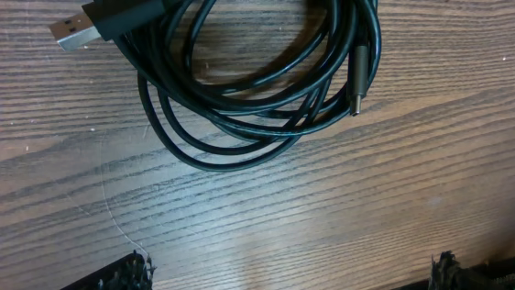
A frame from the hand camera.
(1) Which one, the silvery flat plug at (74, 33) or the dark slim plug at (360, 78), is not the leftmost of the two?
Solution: The dark slim plug.
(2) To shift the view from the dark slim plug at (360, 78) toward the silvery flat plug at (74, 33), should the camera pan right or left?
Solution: Left.
